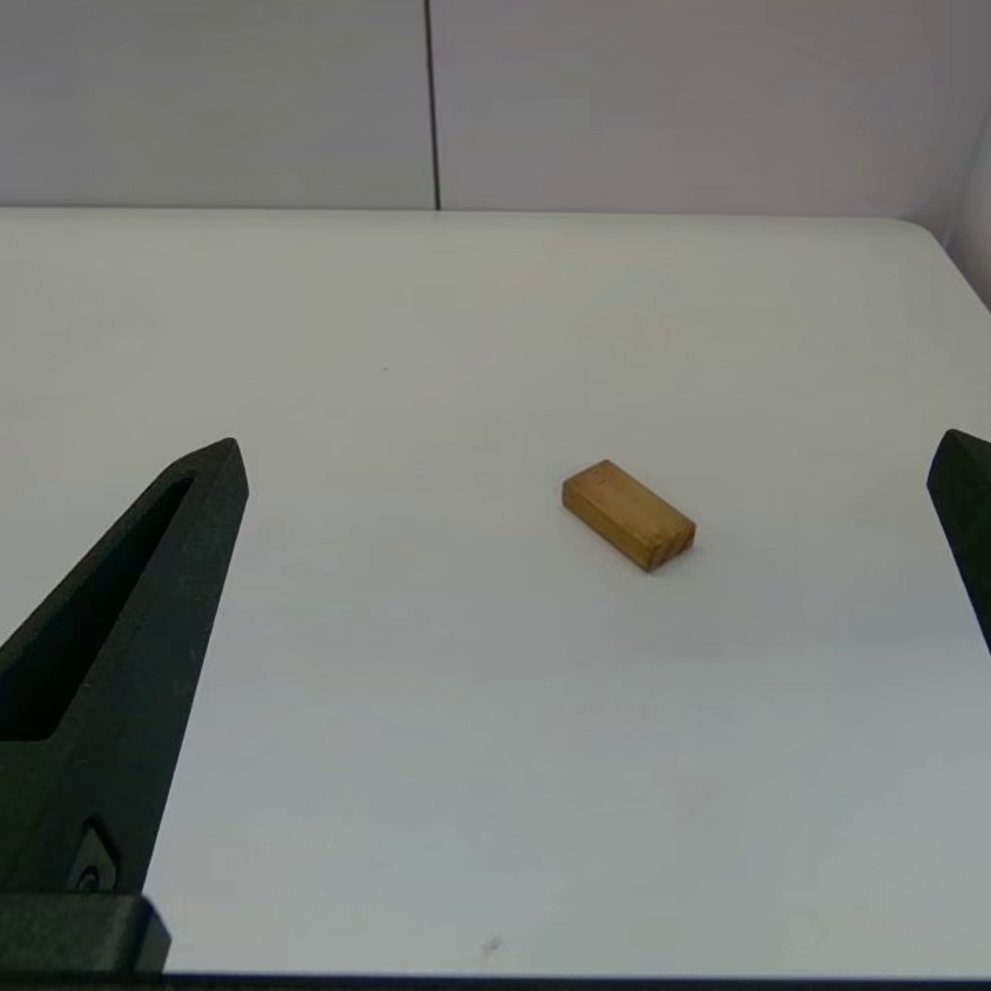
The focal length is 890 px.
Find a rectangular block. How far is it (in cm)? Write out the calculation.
Location: (629, 515)
Opposite edges: (575, 474), (679, 555)
Apparent size = sqrt((679 - 575)^2 + (555 - 474)^2) = 132 px
True size: about 6.2 cm
Distance = focal length * true size / apparent size = 890 * 6.2 / 132 = 41.8 cm
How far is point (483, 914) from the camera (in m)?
0.272
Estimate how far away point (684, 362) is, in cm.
52.5
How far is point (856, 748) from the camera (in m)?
0.316
